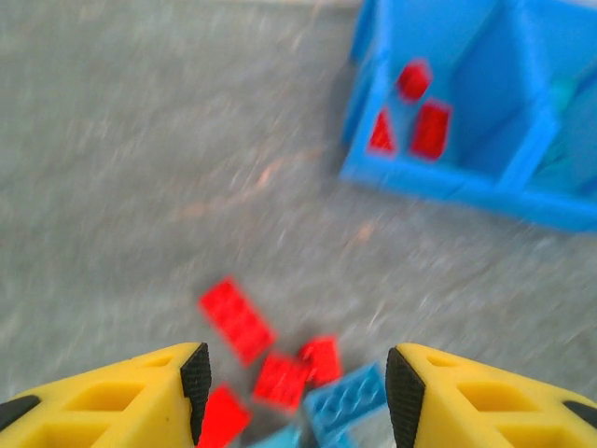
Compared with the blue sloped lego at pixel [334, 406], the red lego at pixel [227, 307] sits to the left in the photo.
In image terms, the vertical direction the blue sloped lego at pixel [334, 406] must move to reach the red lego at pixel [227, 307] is up.
